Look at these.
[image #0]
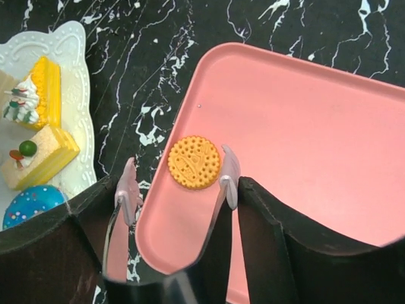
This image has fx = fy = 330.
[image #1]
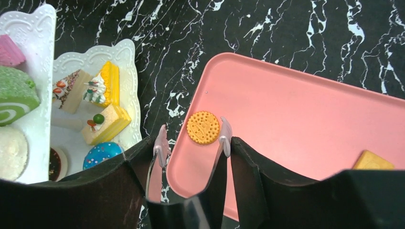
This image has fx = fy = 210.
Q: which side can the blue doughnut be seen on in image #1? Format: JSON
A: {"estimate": "left"}
